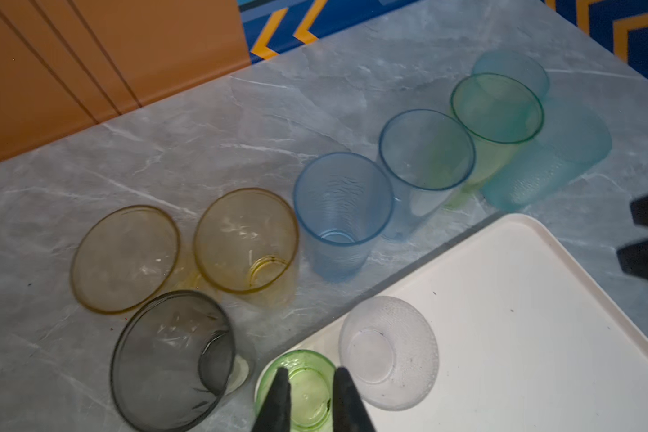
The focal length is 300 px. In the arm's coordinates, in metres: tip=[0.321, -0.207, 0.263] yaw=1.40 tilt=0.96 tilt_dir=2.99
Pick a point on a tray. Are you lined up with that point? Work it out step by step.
Tray: pixel (558, 402)
Spot straight below the gripper: (315, 388)
Error right in the image ≈ 0.241 m
Error up in the image ≈ -0.014 m
Image right, in the arm's axes = (cos(yaw), sin(yaw)) = (cos(1.40), sin(1.40)) = (0.170, 0.985)
Image up, in the arm's axes = (-sin(yaw), cos(yaw)) = (-0.985, 0.170)
Move = error right × image right + error up × image up = 0.241 × (0.170, 0.985) + (-0.014) × (-0.985, 0.170) = (0.055, 0.235) m
Goal = tip + move = (0.321, -0.207) + (0.055, 0.235) = (0.376, 0.028) m
Distance to move = √(0.055² + 0.235²) = 0.241 m
Lined up (within 0.02 m)? 0.241 ≥ 0.02, so no
